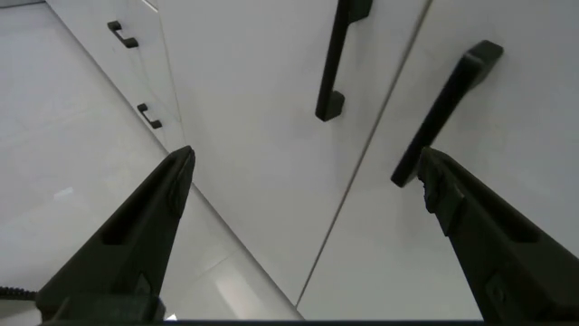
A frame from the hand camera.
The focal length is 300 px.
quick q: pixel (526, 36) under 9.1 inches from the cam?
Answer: yes
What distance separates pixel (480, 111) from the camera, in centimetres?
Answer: approx. 15.3 centimetres
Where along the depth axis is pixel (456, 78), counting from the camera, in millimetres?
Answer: approx. 135 millimetres
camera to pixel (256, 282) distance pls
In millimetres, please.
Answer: approx. 712 millimetres
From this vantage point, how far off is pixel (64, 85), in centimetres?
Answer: approx. 112.3 centimetres
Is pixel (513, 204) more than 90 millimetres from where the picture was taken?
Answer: yes
